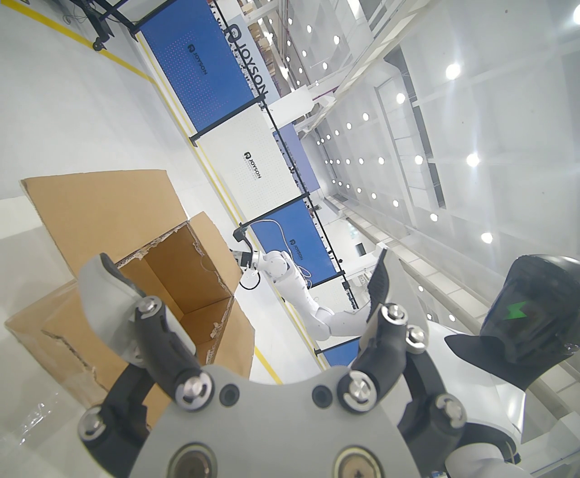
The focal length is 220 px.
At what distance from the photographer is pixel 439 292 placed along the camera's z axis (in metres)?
5.091

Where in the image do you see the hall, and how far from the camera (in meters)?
(408,113), 4.680 meters

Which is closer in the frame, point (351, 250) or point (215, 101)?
point (215, 101)

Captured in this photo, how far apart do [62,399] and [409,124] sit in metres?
6.297

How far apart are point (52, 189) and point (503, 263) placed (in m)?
6.125

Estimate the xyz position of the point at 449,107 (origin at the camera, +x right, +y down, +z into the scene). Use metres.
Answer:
(3.224, -2.530, 3.817)

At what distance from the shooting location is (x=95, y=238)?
0.842 ft

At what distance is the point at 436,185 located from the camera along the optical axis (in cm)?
489.2

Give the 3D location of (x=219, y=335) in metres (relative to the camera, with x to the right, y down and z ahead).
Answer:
(-0.120, 0.191, 0.444)

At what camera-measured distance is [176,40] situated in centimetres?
259.3

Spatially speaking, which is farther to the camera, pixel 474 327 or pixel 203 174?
pixel 474 327

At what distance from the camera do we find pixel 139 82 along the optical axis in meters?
2.296

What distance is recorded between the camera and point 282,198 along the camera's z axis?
3.157 meters

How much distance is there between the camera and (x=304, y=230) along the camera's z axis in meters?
3.278

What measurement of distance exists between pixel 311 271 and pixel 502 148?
3.779 meters

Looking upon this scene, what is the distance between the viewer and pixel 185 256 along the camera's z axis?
534mm

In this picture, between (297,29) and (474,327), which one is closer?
(474,327)

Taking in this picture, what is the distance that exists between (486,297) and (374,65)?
576.1cm
